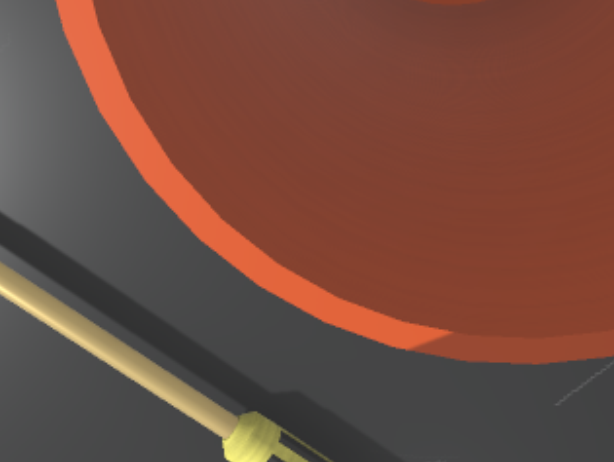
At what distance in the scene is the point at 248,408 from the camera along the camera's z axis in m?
0.223

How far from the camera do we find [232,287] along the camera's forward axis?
0.209 metres

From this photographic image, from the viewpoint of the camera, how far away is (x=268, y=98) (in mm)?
104

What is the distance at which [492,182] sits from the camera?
0.112m
